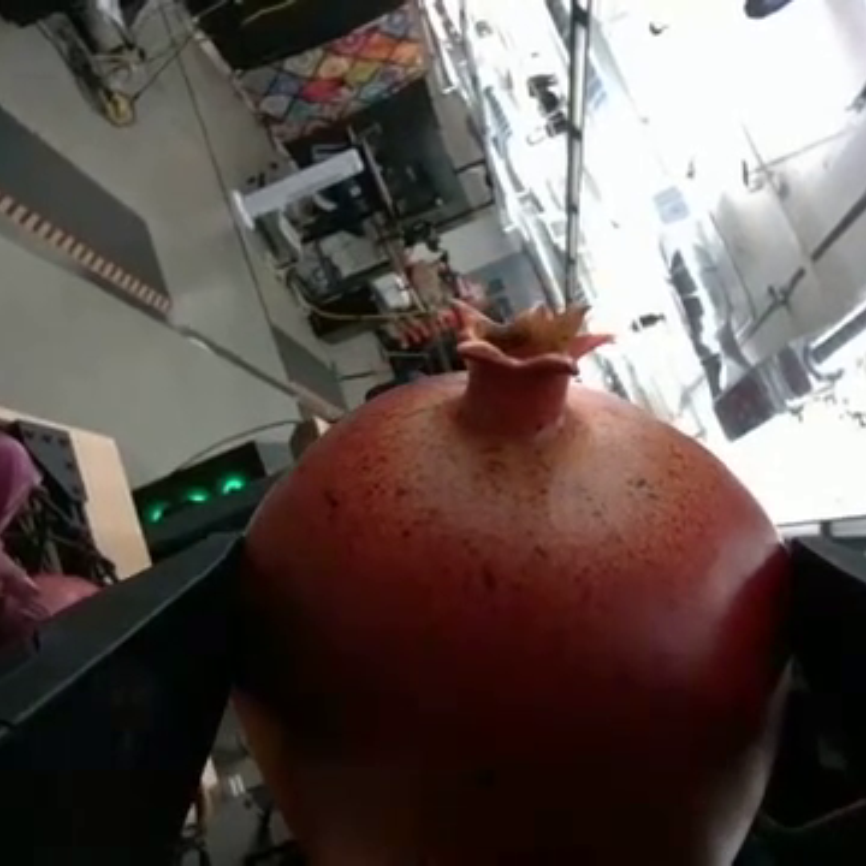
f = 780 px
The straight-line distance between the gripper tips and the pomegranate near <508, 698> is 3.1 centimeters.
